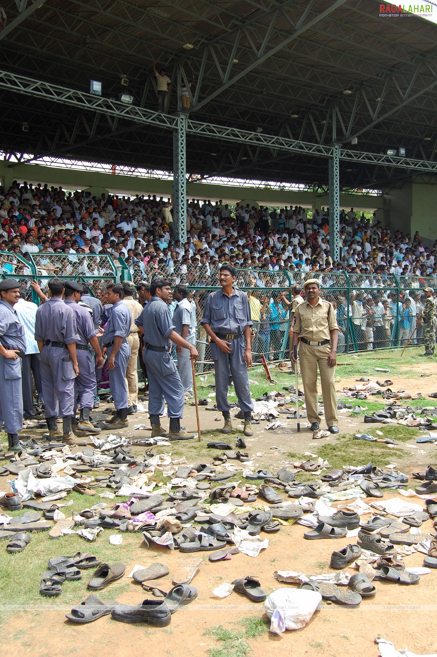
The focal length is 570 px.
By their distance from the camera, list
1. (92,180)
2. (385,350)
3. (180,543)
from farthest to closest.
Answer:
(92,180), (385,350), (180,543)

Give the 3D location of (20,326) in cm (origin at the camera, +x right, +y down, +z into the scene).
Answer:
(-211, -3, 610)

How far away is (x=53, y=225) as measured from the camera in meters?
16.1

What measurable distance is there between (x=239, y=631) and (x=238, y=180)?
30.4 metres

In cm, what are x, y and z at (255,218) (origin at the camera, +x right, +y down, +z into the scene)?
(159, -478, 2478)

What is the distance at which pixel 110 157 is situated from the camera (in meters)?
26.0

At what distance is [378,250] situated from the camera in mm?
26125

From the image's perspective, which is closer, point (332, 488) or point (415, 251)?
point (332, 488)

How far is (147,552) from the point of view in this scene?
3818 millimetres

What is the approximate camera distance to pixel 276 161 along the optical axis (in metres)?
29.6

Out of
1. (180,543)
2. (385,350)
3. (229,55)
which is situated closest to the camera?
(180,543)

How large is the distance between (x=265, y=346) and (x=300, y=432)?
479 centimetres

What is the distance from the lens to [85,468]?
5.48 metres

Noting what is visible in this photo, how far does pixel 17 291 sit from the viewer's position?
20.1 feet

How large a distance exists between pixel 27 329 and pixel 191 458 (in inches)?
125

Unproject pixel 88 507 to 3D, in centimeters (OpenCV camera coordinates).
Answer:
(-104, 144, 457)

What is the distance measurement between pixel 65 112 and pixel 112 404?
51.4ft

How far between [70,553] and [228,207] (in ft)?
75.9

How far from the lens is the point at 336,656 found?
8.91ft

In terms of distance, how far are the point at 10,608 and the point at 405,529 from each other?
260 cm

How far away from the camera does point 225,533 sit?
396 cm

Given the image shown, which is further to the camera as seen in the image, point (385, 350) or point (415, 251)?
point (415, 251)

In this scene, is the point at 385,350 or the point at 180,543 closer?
the point at 180,543
